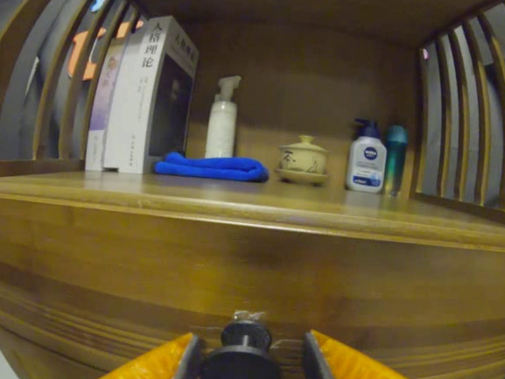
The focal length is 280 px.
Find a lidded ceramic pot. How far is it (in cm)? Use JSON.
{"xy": [303, 159], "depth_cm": 38.8}
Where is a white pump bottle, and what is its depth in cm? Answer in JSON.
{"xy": [221, 120], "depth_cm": 40.3}
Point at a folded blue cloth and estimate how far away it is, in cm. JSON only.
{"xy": [212, 167], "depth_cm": 33.3}
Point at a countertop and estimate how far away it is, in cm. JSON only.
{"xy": [301, 209], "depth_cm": 14.5}
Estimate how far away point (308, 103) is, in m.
0.436
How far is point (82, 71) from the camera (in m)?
0.265
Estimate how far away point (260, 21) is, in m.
0.396
